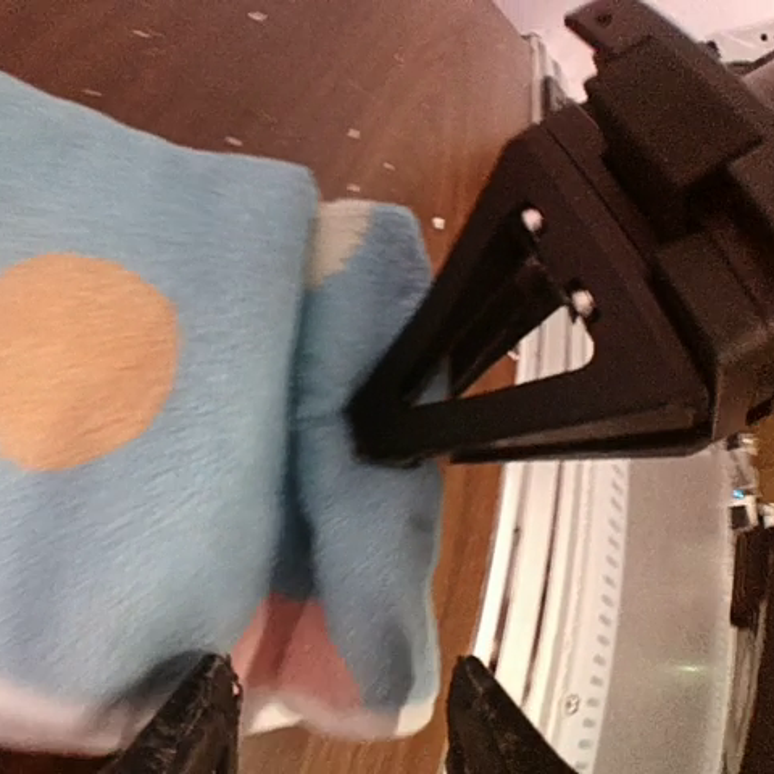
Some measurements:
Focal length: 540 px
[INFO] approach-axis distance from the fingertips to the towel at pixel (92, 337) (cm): 3.6
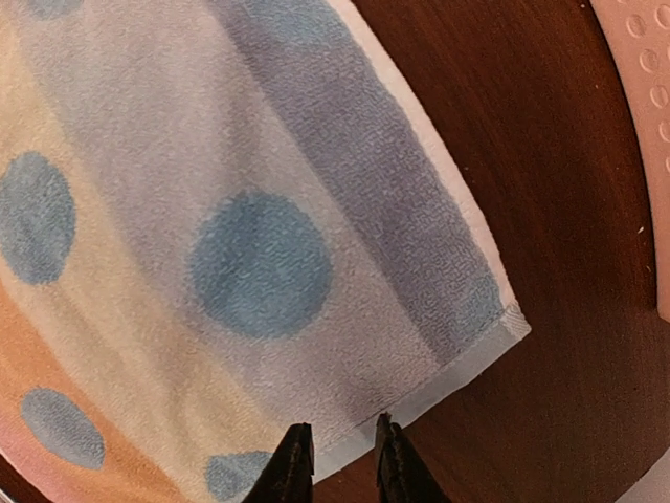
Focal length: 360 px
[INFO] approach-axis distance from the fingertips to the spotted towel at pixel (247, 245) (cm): 3.7
